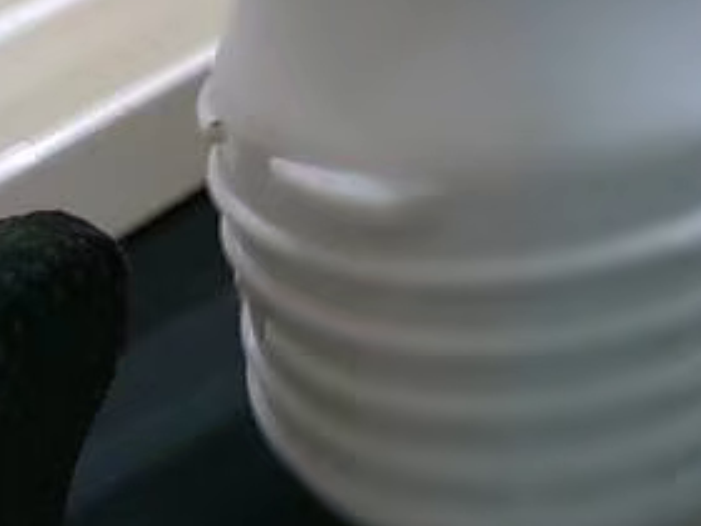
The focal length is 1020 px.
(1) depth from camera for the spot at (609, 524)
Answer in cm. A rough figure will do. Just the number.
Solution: 8
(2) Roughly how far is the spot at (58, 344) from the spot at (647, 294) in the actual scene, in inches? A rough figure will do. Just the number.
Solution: 2
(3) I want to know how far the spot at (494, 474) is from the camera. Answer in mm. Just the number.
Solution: 78
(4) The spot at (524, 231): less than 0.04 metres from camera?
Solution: No.
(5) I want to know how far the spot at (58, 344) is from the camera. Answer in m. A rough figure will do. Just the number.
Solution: 0.08
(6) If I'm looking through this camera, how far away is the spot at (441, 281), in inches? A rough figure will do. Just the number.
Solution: 3
